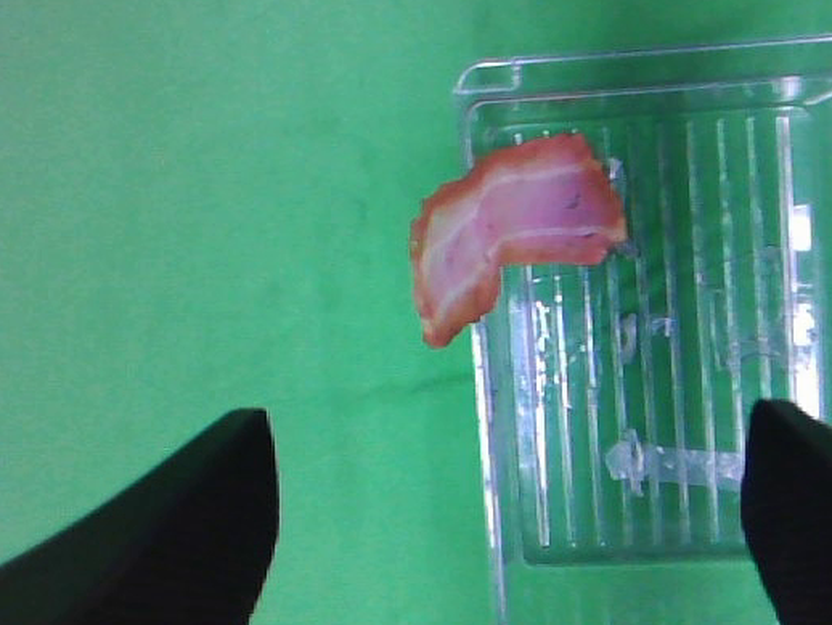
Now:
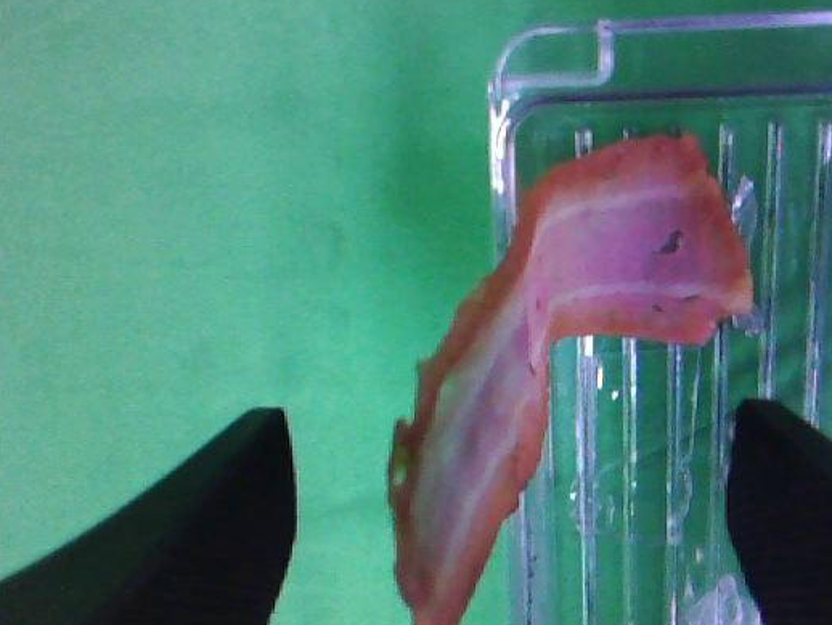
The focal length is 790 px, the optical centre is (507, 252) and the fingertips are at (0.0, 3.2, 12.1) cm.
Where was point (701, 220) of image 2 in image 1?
[591, 186]
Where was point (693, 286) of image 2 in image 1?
[589, 228]
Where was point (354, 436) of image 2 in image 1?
[374, 344]
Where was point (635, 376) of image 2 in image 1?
[559, 292]
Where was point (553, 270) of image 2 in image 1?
[500, 217]
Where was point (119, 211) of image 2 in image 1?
[218, 198]
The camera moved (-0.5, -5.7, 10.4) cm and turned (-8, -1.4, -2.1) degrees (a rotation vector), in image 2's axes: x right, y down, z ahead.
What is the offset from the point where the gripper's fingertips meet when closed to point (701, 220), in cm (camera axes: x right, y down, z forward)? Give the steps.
Match in image 1: (591, 186)
Lens distortion: small
Without the rotation = (591, 186) rotated by (8, 1.4, 2.1) degrees = (617, 76)
Disparity in y = 76 − 220 = -144 px
Pixels from centre = 76 − 252 = -176 px
Depth = (focal length × move down − pixels from centre × move ahead) ÷ disparity = (790 × (-5.7) − (-176) × 10.4) ÷ (-144) = (-4503 − (-1830.4)) ÷ (-144) = -2672.6 ÷ (-144) = 18.6 cm
Right of the camera = (x − centre x) × depth ÷ focal length = (701 − 507) × 18.6 ÷ 790 = 4.6 cm
Down from the camera = (y − centre y) × depth ÷ focal length = (220 − 252) × 18.6 ÷ 790 = -0.8 cm
From the fingertips = (right, down, depth) − fingertips = (4.6, -0.8, 18.6) − (0.0, 3.2, 12.1) = (4.6, -4.0, 6.5) cm
If I closed now, would that point be between the fingertips? no
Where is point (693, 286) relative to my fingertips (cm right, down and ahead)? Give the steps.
Match in image 1: (589, 228)
Lens distortion: small
Without the rotation = (589, 228) rotated by (8, 1.4, 2.1) degrees = (613, 120)
Disparity in y = 120 − 286 = -166 px
Pixels from centre = 120 − 252 = -132 px
Depth = (focal length × move down − pixels from centre × move ahead) ÷ disparity = (790 × (-5.7) − (-132) × 10.4) ÷ (-166) = (-4503 − (-1372.8)) ÷ (-166) = -3130.2 ÷ (-166) = 18.9 cm
Right of the camera = (x − centre x) × depth ÷ focal length = (693 − 507) × 18.9 ÷ 790 = 4.4 cm
Down from the camera = (y − centre y) × depth ÷ focal length = (286 − 252) × 18.9 ÷ 790 = 0.8 cm
From the fingertips = (right, down, depth) − fingertips = (4.4, 0.8, 18.9) − (0.0, 3.2, 12.1) = (4.4, -2.4, 6.8) cm
If I closed now, would that point be between the fingertips? no
